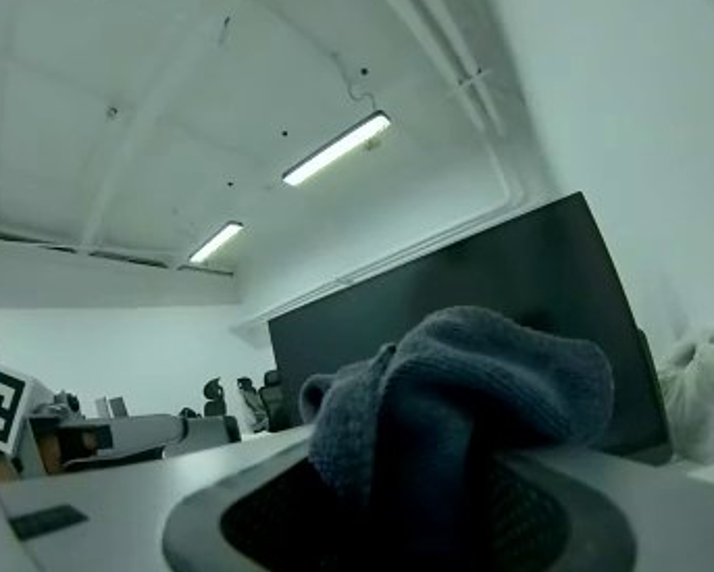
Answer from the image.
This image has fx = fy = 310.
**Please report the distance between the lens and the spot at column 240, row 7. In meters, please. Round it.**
1.70

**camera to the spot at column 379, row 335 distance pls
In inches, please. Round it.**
20

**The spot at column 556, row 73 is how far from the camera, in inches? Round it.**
41

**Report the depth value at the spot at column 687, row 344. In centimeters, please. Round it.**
38

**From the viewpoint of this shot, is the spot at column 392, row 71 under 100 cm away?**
nope

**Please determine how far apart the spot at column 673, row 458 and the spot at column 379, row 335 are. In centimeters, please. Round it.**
54

